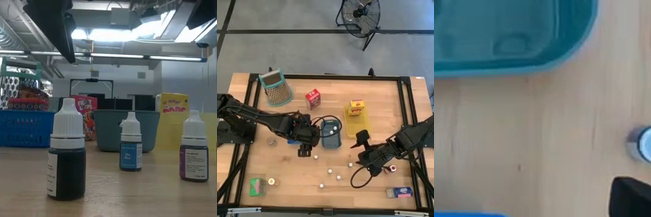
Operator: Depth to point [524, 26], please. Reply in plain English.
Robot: From where the picture was taken, point [524, 26] is about 25.6 cm away.
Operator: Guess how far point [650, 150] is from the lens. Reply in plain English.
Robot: The camera depth at point [650, 150] is 22.0 cm.
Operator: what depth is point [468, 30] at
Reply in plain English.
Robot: Along the camera's viewing axis, point [468, 30] is 25.5 cm out.
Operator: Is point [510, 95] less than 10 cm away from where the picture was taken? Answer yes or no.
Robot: no
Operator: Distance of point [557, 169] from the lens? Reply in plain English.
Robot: The estimated depth of point [557, 169] from the camera is 25.4 cm.
